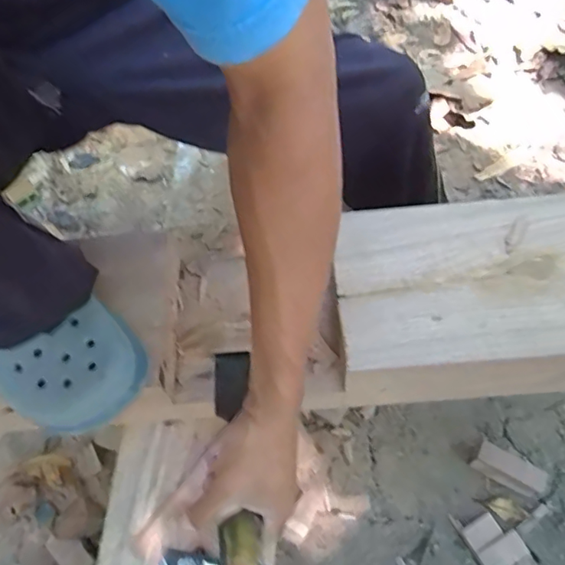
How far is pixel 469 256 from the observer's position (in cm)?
50.4

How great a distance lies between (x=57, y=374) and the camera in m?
0.43

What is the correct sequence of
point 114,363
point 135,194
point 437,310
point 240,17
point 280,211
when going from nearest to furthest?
1. point 240,17
2. point 280,211
3. point 114,363
4. point 437,310
5. point 135,194

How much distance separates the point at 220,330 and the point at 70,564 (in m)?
0.47

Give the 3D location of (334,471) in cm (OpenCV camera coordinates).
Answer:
(8.4, 30.7, 83.1)

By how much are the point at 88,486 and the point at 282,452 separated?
1.902ft

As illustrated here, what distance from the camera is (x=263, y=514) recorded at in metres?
0.38

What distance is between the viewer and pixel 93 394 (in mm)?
420

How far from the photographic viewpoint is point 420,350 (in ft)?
1.51

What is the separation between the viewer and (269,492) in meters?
0.38

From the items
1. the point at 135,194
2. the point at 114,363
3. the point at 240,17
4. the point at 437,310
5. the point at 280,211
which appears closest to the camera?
the point at 240,17

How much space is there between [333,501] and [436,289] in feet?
1.55

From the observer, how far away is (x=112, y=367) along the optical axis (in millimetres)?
427

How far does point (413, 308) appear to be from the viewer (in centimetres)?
48.4

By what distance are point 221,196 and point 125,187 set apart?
450 mm

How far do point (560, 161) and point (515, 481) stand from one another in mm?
647

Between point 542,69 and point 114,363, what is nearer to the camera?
point 114,363

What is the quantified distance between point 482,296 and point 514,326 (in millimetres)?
39

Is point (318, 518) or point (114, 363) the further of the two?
point (318, 518)

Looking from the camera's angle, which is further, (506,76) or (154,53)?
(506,76)

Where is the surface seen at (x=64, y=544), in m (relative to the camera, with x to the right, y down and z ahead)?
(-0.329, 0.396, 0.771)

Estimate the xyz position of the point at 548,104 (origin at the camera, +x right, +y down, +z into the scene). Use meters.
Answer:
(0.590, -0.395, 1.132)

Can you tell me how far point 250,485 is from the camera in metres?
0.37
